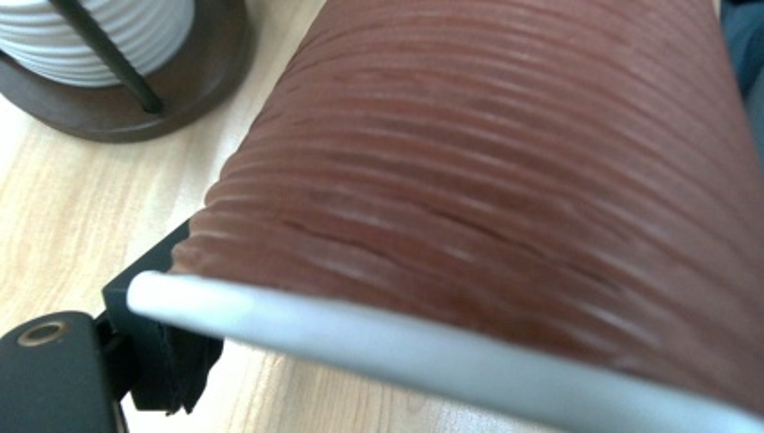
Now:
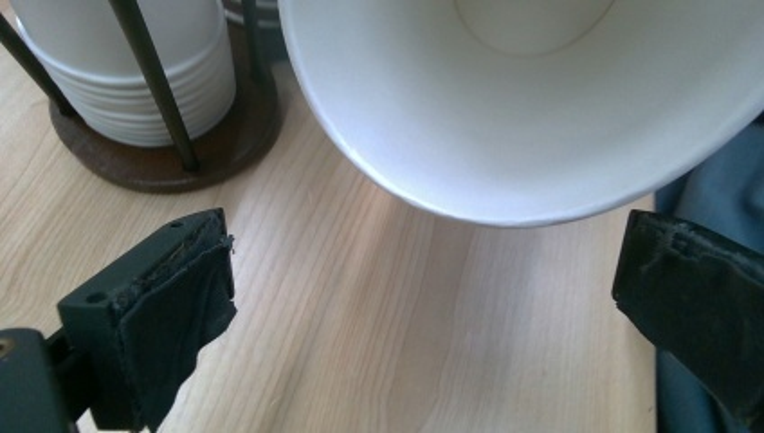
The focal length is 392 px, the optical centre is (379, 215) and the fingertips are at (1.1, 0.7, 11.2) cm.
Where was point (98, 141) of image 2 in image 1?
[39, 85]
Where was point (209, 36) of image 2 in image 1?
out of view
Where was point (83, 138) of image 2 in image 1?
[22, 83]
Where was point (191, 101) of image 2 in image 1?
[128, 25]
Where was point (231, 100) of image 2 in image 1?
[189, 15]
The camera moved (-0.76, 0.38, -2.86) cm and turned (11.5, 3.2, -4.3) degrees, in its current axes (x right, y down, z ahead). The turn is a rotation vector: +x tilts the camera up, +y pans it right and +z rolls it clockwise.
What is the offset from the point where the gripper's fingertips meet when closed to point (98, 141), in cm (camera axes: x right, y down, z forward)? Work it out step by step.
Same point in image 1: (39, 85)
Lens distortion: small
Corrected for the turn = (39, 85) rotated by (-11.5, -3.2, 4.3) degrees = (26, 138)
Shift in x = 26 − 98 = -72 px
Pixels from centre = 26 − 379 = -353 px
Depth = (focal length × move right − pixels from centre × move ahead) / shift = (392 × (-0.76) − (-353) × (-2.86)) / (-72) = (-297.92 − 1009.58) / (-72) = -1307.5 / (-72) = 18.2 cm
Right of the camera ≈ -13.3 cm
Down from the camera ≈ -3.5 cm
Offset = (right, down, depth) − fingertips = (-13.3, -3.5, 18.2) − (1.1, 0.7, 11.2) = (-14.4, -4.2, 7.0) cm
Between the fingers? no
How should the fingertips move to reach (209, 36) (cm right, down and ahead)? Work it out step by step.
Same point in image 1: out of view, so can't triangulate
Estimated depth ≈ 16.1 cm
Right of the camera = (x − centre x) × depth / focal length = (209 − 379) × 16.1 / 392 = -7.0 cm
Down from the camera = (y − centre y) × depth / focal length = (36 − 215) × 16.1 / 392 = -7.4 cm
Offset = (right, down, depth) − fingertips = (-7.0, -7.4, 16.1) − (1.1, 0.7, 11.2) = (-8.1, -8.1, 4.9) cm
Between the fingers? no
